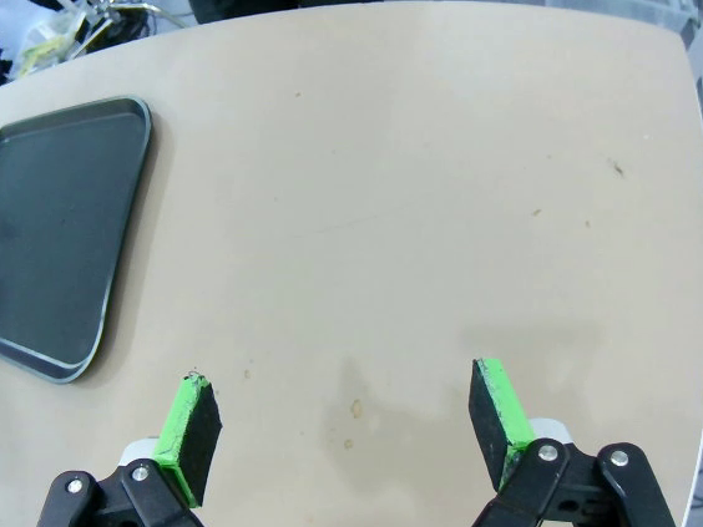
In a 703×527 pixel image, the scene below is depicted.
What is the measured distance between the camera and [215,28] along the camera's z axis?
0.372 meters

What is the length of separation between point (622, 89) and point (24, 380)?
1.844 ft

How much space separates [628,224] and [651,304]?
5.1 centimetres

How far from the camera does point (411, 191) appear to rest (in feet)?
0.935

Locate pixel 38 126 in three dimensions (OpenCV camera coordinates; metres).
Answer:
(-0.358, -0.160, 0.412)

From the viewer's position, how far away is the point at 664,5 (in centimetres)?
103.4

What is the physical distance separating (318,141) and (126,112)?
0.660ft

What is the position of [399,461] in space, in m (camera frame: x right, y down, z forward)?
(0.028, 0.117, 0.249)

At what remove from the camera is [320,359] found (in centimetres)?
27.5

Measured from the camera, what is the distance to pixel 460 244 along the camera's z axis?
0.269 meters

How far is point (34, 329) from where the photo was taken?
0.346 m

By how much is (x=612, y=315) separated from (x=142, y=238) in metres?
0.339

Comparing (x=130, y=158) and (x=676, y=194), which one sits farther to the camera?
(x=130, y=158)

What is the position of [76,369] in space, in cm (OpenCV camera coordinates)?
(-22.7, 8.5, 31.8)

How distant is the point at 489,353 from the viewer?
0.250 meters

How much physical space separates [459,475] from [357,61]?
0.963 feet

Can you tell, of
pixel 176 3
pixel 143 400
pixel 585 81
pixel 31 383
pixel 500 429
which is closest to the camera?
pixel 500 429

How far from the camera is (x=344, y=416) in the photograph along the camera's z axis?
26.3 centimetres

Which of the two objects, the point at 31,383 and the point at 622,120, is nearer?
the point at 622,120

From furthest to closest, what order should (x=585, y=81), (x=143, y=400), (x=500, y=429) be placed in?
(x=143, y=400)
(x=585, y=81)
(x=500, y=429)

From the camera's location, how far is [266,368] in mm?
283

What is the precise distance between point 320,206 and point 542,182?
14.5 cm
